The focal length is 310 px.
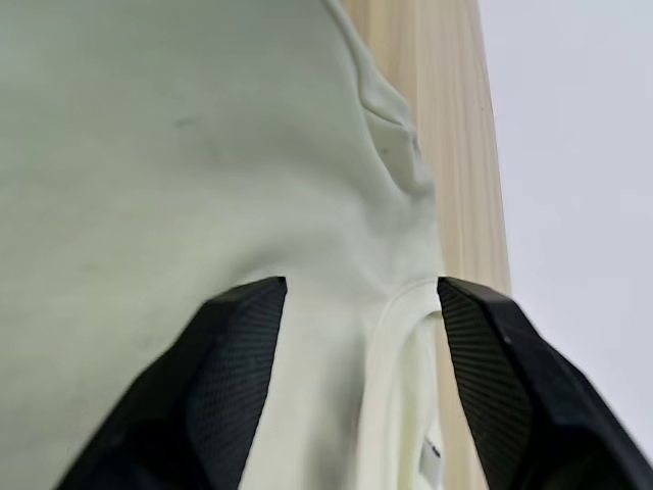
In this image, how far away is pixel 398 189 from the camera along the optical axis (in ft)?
0.63

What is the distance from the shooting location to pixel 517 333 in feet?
0.20

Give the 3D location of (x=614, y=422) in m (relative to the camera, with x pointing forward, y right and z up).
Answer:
(0.052, 0.049, -0.027)

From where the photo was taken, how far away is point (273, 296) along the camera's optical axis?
8.5 centimetres

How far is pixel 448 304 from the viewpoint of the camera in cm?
8.9

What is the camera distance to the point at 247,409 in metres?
0.07

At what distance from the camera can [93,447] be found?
49 mm

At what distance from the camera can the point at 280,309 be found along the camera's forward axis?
92 millimetres

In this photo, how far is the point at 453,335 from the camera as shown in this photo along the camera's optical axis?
0.277 ft

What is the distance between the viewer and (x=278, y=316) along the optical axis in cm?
9.0
